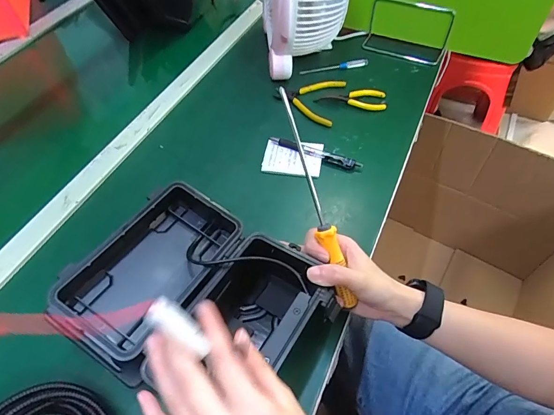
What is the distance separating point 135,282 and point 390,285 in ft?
0.873

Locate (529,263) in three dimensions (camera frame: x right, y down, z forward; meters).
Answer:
(0.717, 0.159, 1.055)

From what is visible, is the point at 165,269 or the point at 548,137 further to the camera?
the point at 548,137

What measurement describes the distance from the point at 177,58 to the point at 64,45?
52.3 centimetres

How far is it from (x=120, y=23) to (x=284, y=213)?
0.576m

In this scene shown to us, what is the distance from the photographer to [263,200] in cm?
53.4

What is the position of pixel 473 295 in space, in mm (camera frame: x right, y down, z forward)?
(594, 266, 1128)

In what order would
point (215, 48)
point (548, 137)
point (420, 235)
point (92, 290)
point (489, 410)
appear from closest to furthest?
point (92, 290)
point (489, 410)
point (215, 48)
point (420, 235)
point (548, 137)

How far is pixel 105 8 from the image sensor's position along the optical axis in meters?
0.742

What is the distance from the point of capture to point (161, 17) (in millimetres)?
783

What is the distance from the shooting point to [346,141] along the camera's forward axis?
578 millimetres

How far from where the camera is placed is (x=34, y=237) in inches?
19.77

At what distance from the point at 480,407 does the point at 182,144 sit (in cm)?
54.8

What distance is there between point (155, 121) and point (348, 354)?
1.573 ft

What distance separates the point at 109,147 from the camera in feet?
1.931

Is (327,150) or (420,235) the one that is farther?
(420,235)

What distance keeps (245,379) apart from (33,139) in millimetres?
1087

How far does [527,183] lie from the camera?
2.990ft

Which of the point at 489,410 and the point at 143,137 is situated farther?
the point at 143,137

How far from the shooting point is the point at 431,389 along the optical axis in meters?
0.497

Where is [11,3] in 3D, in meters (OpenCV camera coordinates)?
(-0.557, -0.430, 0.783)

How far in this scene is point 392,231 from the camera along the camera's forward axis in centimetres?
120.1

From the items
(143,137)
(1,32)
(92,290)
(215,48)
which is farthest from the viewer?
(1,32)
